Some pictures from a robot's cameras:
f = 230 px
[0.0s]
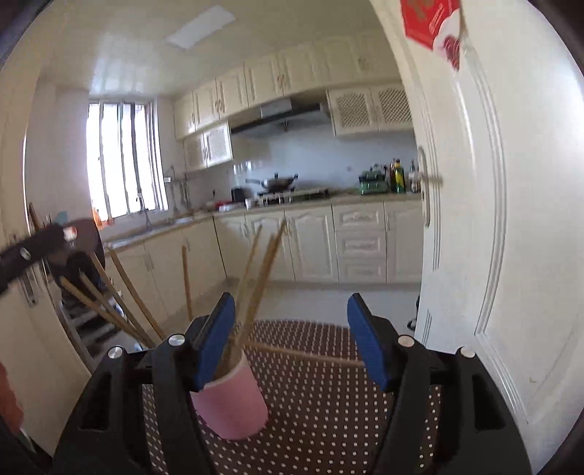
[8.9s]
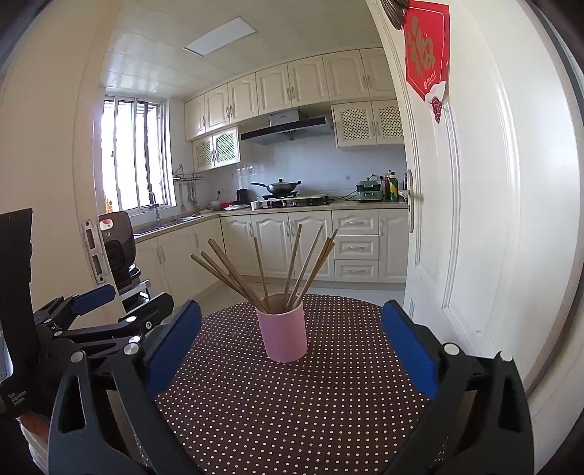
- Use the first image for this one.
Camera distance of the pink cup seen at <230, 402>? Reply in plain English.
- 0.17 m or so.
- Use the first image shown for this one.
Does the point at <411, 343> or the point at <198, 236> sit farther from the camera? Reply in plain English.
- It's the point at <198, 236>.
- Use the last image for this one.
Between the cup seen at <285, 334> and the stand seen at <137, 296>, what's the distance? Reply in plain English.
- I get 0.92 m.
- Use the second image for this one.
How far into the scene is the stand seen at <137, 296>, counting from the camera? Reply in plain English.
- I'd estimate 0.88 m.
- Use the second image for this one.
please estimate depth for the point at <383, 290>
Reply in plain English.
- Around 1.84 m.
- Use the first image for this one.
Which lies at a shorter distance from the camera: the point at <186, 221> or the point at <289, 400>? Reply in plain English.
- The point at <289, 400> is in front.
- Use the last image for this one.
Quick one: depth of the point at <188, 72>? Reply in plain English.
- 1.64 m, roughly.
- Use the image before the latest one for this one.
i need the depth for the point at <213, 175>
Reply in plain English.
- I'd estimate 2.64 m.
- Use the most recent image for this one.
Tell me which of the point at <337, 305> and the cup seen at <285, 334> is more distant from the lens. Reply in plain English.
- I'd go with the point at <337, 305>.
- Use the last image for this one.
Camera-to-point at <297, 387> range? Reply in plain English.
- Around 0.29 m.
